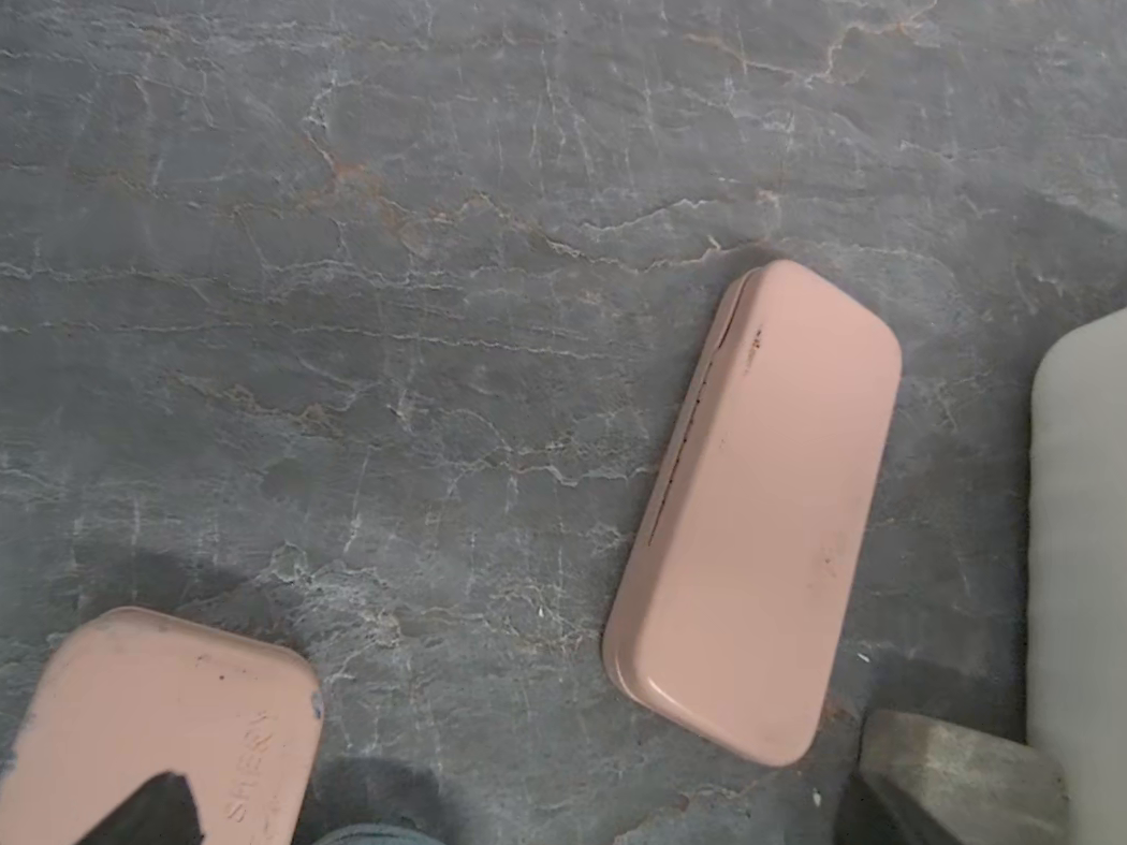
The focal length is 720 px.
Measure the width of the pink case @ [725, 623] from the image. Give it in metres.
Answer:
Close to 0.075 metres.
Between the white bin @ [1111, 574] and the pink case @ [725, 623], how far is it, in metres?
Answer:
I get 0.160 metres.
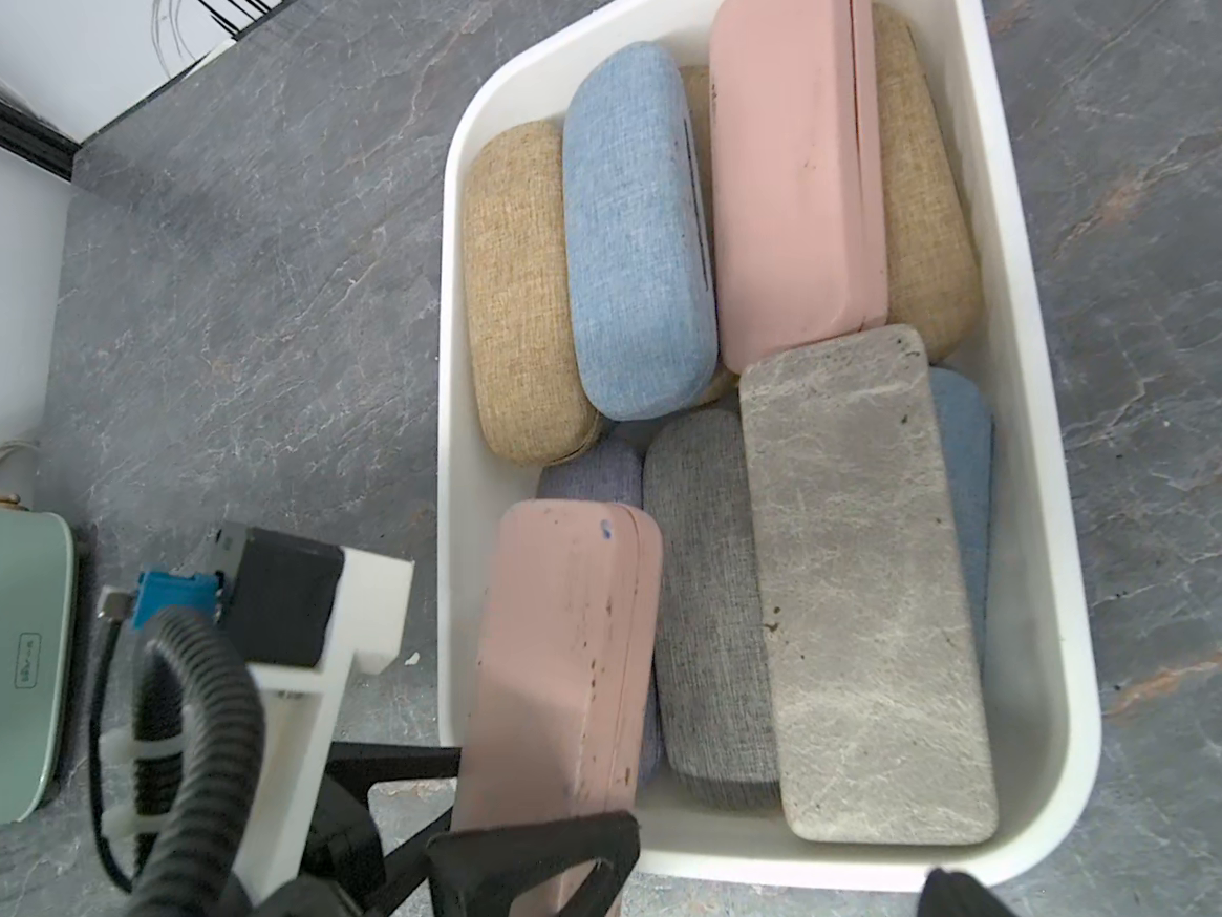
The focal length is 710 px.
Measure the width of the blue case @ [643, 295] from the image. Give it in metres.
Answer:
Close to 0.061 metres.
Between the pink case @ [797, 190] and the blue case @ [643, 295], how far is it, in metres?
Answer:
I get 0.070 metres.
